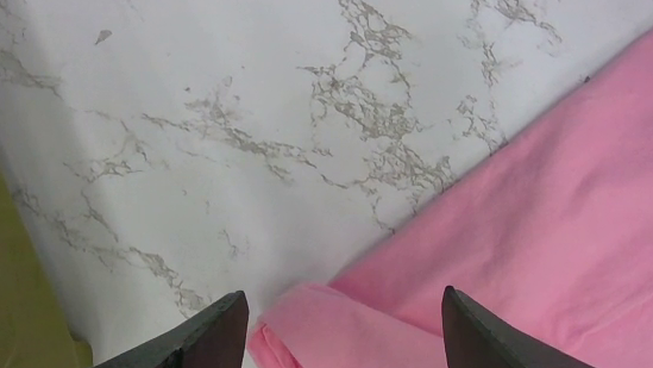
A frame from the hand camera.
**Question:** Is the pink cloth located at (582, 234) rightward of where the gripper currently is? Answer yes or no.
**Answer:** Yes

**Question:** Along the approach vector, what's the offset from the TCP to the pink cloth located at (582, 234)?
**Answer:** 9.2 centimetres

